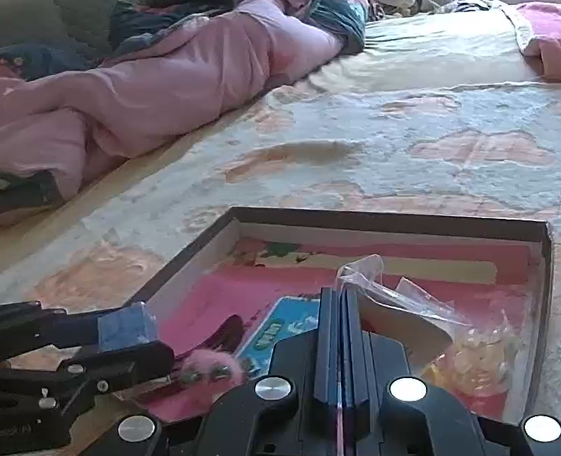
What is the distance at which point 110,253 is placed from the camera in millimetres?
537

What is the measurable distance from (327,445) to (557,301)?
10.10 inches

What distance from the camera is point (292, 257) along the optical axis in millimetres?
401

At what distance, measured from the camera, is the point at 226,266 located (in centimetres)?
42.1

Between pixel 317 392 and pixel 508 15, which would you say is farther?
pixel 508 15

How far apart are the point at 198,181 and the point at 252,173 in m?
0.09

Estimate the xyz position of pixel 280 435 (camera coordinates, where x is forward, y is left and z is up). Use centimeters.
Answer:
(7.5, 0.1, -3.9)

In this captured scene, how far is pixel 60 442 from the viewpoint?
13.1 cm

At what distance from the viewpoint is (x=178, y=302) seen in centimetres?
38.7

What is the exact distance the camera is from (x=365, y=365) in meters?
0.09

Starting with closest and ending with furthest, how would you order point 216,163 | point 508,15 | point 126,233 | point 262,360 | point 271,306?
point 262,360, point 271,306, point 126,233, point 216,163, point 508,15

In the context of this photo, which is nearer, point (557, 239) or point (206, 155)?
point (557, 239)

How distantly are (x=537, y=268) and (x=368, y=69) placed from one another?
2.600ft

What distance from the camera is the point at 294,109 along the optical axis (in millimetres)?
815

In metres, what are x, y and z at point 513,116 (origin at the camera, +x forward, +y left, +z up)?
(0.505, -0.308, 0.146)

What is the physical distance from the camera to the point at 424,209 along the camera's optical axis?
0.41 m

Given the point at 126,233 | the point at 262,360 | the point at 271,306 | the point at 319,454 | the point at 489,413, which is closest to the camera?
the point at 319,454

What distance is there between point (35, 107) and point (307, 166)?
0.63m

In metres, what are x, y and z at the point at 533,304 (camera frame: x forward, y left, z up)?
(0.258, -0.170, -0.055)

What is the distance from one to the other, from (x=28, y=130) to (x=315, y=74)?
69.4 cm

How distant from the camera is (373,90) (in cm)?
79.2

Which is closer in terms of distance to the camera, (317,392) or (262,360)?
(317,392)

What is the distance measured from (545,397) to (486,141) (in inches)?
14.13
